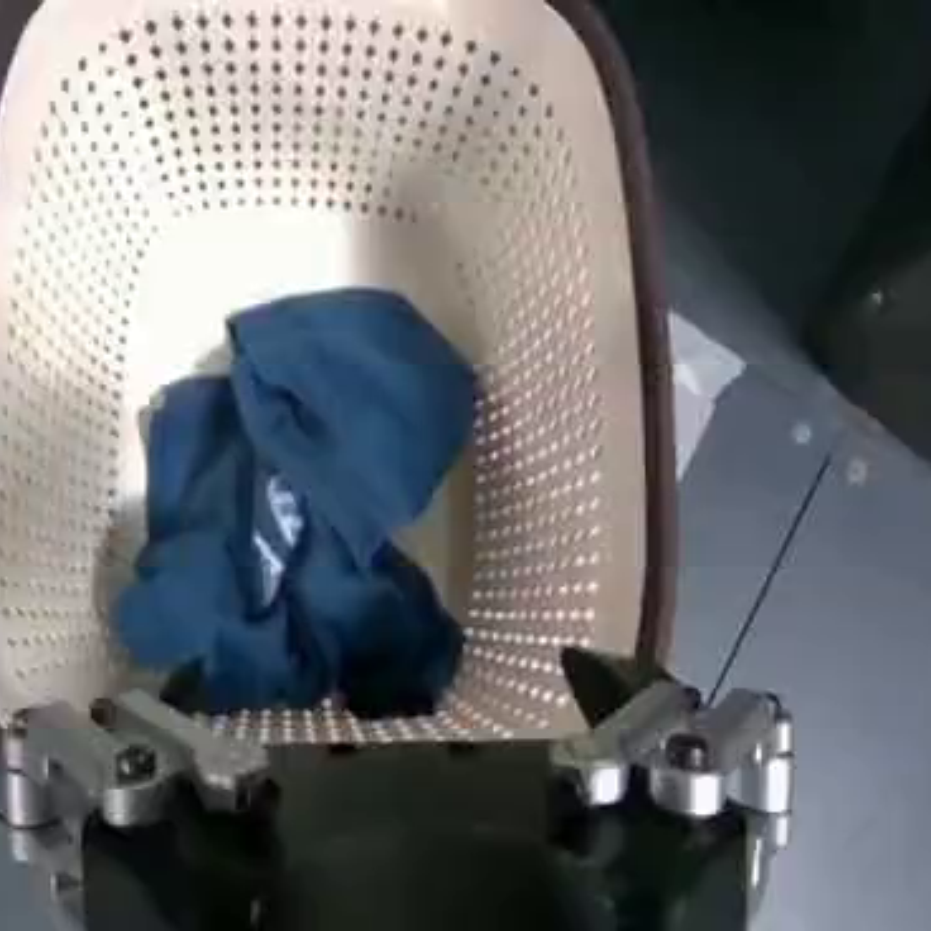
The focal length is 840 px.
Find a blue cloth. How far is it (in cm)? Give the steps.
Pixel: (304, 446)
Endpoints: (147, 491), (424, 507)
Apparent size = √((424 - 147)² + (507 - 491)²) = 277 px
Actual size ≈ 17.6 cm
Distance = focal length · actual size / apparent size = 840 · 17.6 / 277 = 53.4 cm
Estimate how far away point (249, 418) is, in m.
0.492
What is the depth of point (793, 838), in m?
0.551
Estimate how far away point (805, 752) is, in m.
0.565
